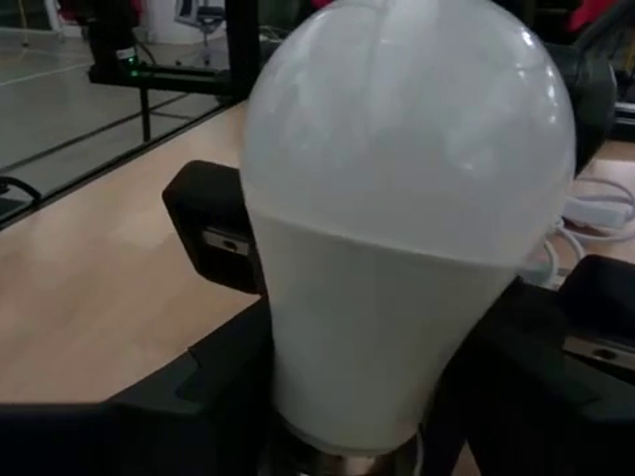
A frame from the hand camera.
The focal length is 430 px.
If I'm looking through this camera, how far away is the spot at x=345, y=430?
around 78mm
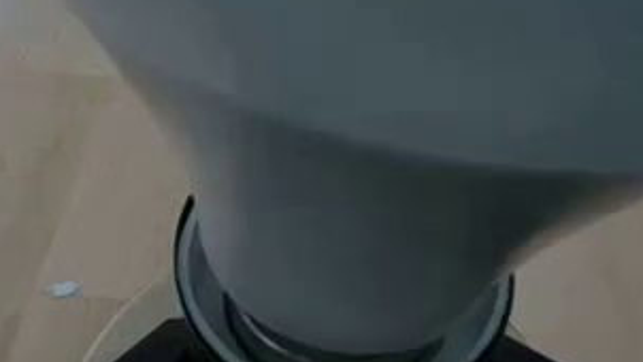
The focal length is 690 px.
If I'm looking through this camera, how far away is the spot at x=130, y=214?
around 211mm
